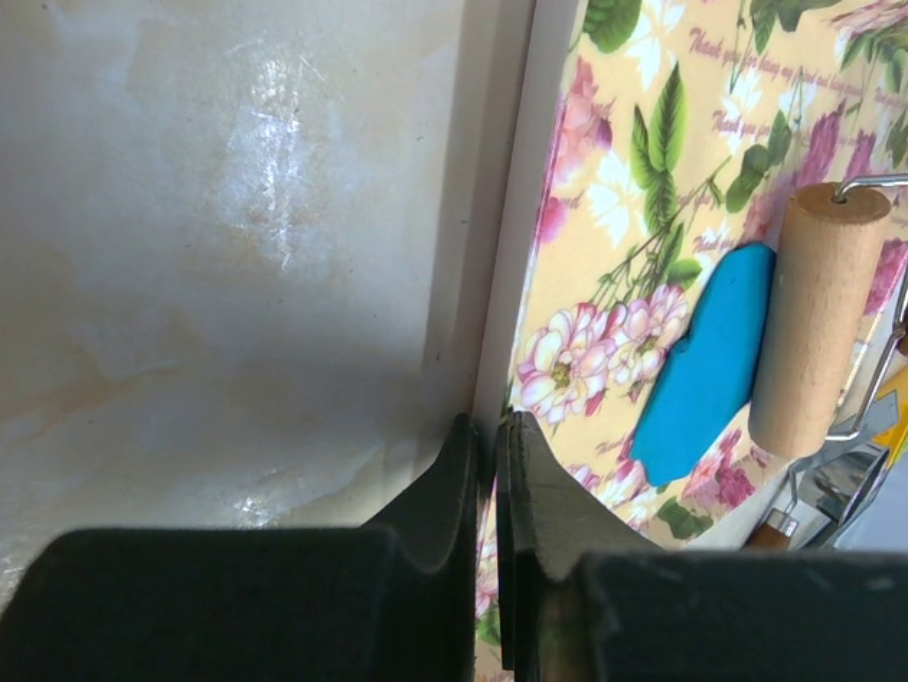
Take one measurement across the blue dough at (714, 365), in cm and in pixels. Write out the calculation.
Real size: about 9.8 cm
Opposite edges: (655, 485), (772, 251)
Size in pixels = sqrt((772 - 655)^2 + (485 - 251)^2) = 262 px
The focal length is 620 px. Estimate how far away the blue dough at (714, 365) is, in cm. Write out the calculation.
Depth = focal length * real size / size in pixels = 620 * 9.8 / 262 = 23.2 cm
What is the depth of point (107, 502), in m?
0.098
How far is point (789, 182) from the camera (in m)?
0.214
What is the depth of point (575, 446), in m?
0.189
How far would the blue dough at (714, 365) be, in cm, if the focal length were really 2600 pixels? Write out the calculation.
Depth = focal length * real size / size in pixels = 2600 * 9.8 / 262 = 97.3 cm
